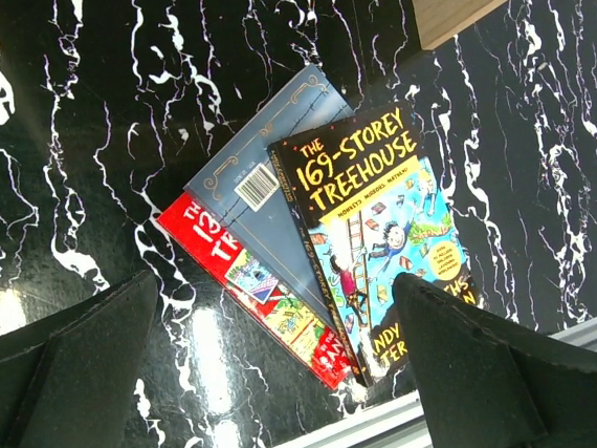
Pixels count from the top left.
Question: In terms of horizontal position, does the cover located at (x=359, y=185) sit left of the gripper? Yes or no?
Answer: No.

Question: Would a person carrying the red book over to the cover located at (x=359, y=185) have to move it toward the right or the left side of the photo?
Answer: Right.

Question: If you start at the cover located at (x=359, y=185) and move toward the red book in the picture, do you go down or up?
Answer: Down.

